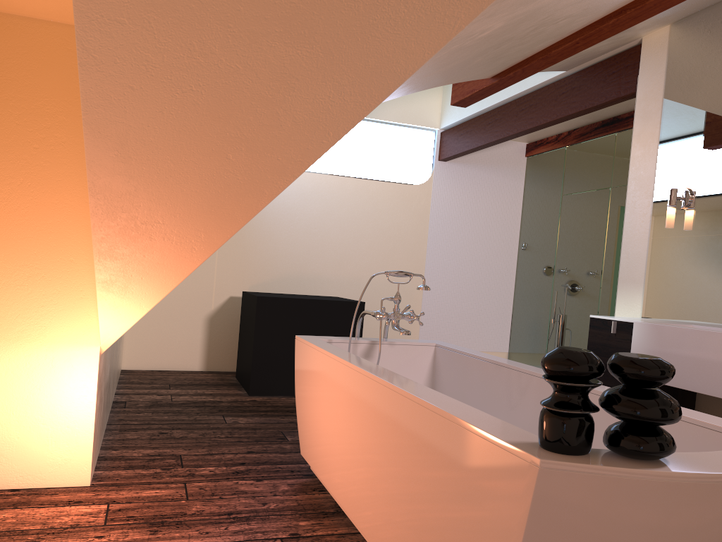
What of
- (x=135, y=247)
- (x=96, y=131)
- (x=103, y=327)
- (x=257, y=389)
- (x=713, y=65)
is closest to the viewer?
(x=96, y=131)

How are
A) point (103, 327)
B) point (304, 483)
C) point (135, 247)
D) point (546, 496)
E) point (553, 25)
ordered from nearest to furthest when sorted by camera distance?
point (546, 496) → point (135, 247) → point (553, 25) → point (103, 327) → point (304, 483)

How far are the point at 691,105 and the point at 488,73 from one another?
116 centimetres

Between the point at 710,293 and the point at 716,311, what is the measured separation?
0.10m

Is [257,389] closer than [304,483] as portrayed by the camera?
No

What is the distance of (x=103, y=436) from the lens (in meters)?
3.41

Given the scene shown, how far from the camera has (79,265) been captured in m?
2.59

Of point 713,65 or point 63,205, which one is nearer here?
point 63,205

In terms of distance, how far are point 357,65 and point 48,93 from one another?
1.73 meters

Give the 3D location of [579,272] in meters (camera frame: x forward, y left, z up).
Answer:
(5.72, -2.00, 0.22)

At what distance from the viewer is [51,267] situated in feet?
8.38

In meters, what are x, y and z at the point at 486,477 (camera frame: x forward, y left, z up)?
(1.36, -0.27, -0.40)

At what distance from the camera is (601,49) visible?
3.76m

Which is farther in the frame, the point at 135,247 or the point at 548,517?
the point at 135,247

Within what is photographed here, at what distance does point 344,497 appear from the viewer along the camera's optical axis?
2362 millimetres

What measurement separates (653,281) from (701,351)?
93 cm

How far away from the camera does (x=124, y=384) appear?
4886 mm

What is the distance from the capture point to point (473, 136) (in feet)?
18.7

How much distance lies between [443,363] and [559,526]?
1.93 m

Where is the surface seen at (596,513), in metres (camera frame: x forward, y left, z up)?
(1.19, -0.45, -0.41)

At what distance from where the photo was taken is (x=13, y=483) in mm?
2581

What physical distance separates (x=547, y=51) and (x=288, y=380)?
9.93 ft

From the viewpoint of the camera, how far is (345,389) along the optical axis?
2.33 metres
